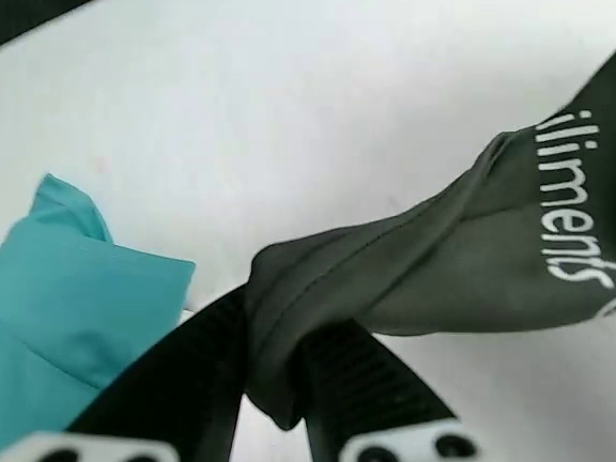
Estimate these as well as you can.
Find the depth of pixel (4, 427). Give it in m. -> 0.263 m.
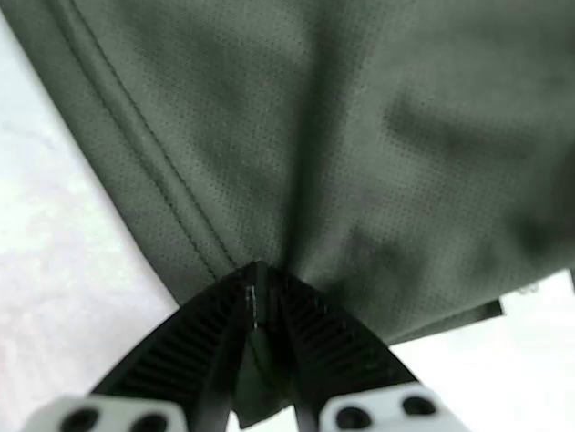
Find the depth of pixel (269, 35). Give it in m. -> 0.110 m.
